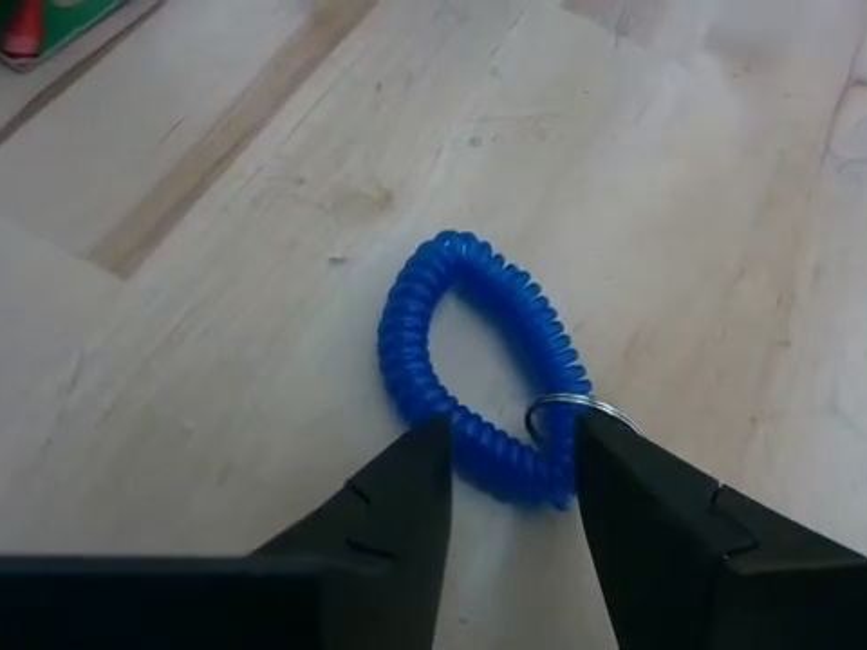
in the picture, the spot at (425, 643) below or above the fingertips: below
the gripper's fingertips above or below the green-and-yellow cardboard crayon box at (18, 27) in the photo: below
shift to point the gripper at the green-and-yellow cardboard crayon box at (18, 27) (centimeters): 12 to the left, 8 up
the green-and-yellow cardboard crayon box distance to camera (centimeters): 14
